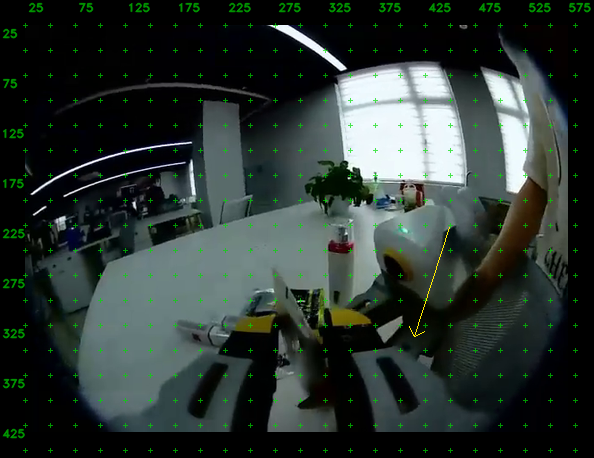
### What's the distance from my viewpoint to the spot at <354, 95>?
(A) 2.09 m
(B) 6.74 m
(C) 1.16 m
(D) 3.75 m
A

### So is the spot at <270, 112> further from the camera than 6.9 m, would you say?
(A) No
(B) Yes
A

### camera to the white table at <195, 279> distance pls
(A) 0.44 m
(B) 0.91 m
A

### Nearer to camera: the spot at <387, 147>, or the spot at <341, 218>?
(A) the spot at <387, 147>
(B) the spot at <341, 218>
B

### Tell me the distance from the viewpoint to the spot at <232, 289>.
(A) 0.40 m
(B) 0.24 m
A

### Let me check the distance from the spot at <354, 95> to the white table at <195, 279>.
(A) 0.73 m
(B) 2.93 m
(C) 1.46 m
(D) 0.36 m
B

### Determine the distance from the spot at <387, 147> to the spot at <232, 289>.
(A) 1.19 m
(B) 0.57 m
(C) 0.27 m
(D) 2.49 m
D

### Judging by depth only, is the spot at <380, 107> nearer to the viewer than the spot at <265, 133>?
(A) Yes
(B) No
A

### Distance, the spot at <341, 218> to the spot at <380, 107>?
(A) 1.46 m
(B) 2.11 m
B

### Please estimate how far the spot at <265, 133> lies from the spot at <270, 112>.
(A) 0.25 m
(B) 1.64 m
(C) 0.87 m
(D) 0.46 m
D

